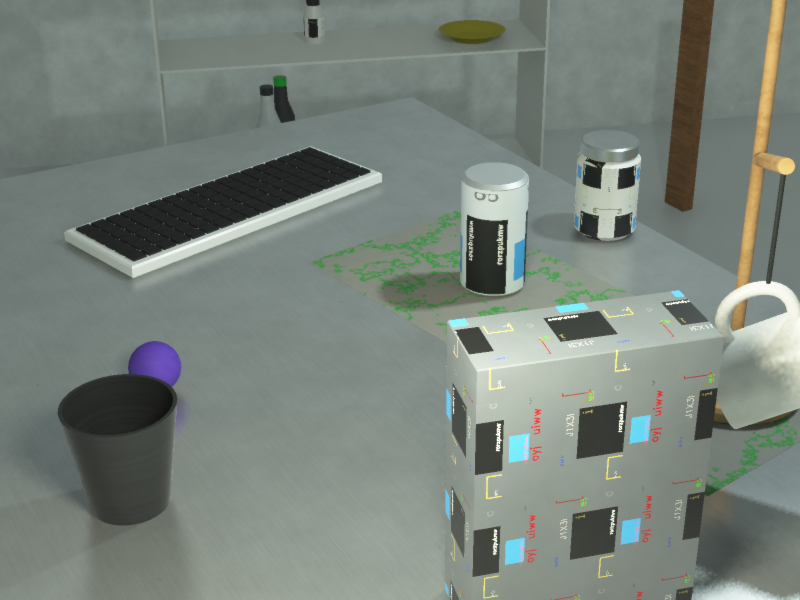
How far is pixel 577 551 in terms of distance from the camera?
0.830 metres

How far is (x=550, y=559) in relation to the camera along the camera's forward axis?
2.715ft

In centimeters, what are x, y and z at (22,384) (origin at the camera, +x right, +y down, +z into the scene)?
(-33.8, 7.6, 114.9)

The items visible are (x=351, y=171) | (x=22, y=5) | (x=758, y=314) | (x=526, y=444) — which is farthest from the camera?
(x=22, y=5)

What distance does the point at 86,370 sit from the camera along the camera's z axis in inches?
46.04

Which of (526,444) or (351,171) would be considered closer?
(526,444)

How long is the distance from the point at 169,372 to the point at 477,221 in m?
0.337

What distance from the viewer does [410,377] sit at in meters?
1.153

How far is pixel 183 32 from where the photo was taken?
3.755 metres

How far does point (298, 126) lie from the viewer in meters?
1.728

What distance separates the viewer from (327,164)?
1.561 metres

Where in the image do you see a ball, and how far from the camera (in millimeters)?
[156, 362], 1107 millimeters

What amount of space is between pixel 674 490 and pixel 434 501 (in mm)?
225

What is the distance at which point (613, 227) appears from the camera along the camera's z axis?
1.388m

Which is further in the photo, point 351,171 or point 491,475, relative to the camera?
point 351,171

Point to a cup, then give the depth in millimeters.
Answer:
[126,461], 931 millimeters

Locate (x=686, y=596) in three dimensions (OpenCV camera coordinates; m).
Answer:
(0.195, 0.202, 0.874)

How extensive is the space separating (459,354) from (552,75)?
3.343 metres

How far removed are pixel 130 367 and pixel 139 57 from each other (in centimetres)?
281.2
